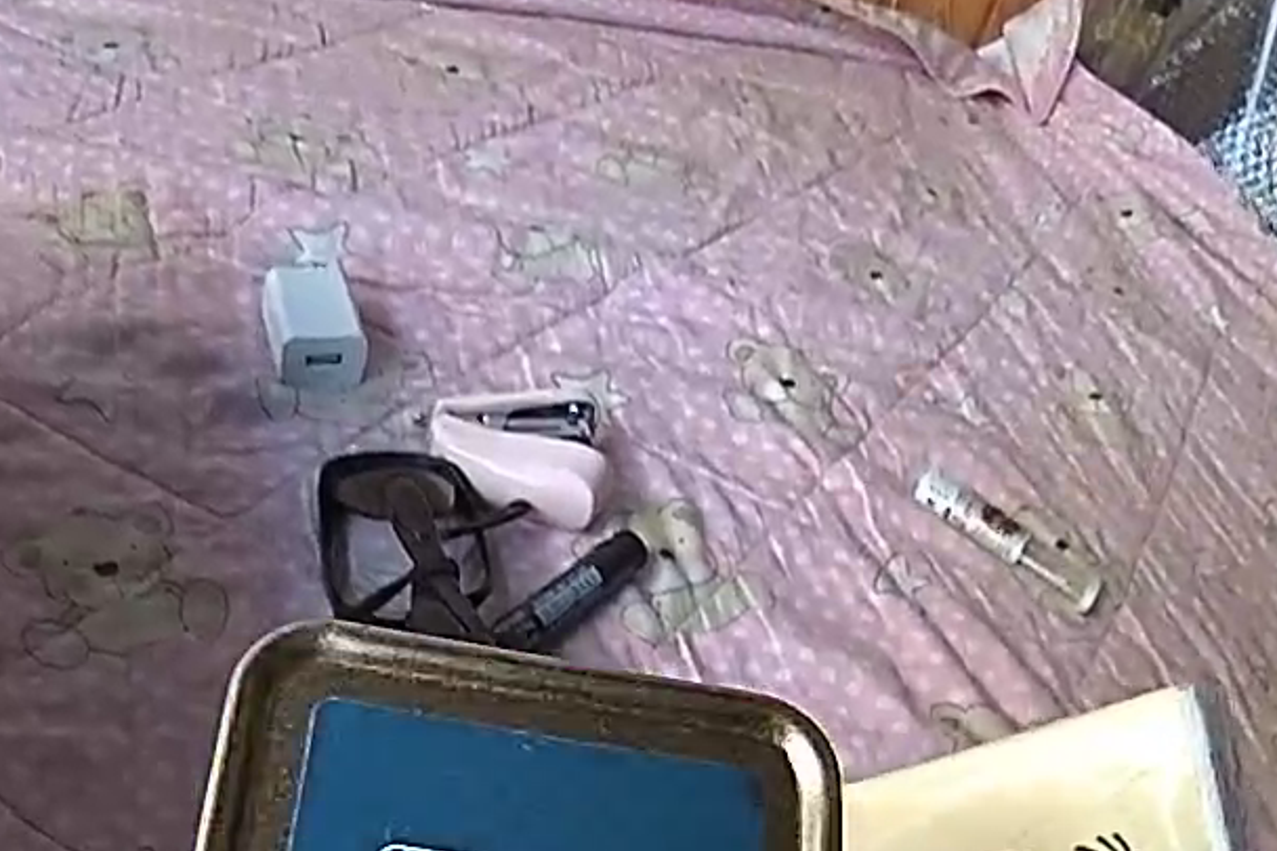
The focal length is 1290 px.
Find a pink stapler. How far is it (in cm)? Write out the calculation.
Pixel: (524, 448)
Edge pixels: (460, 468), (603, 456)
Apparent size = sqrt((603 - 460)**2 + (468 - 456)**2) = 144 px
Actual size ~ 4.6 cm
Depth = focal length * actual size / apparent size = 1290 * 4.6 / 144 = 41.2 cm
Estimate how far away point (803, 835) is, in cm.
9.3
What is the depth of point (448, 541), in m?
0.40
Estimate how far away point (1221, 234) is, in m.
0.71
